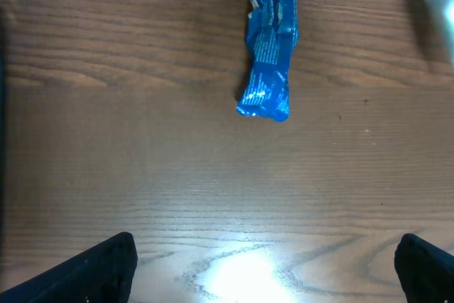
Teleop check: in the wrist view, should I jog up or down to line up with the blue packet at (272,24), and how far?
Up: 2.6 inches
Project the fingertip-to-blue packet at (272,24) vector onto the approach axis: how long is it?
9.4 inches
Sideways, where's the blue packet at (272,24) compared to the fingertips?
Right: 0.3 inches
